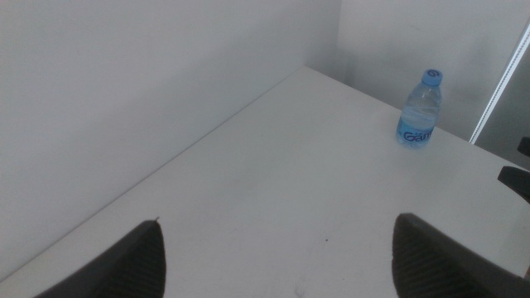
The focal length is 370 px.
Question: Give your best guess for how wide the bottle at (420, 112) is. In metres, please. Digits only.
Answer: 0.059

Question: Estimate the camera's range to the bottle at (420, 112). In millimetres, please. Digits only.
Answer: 669

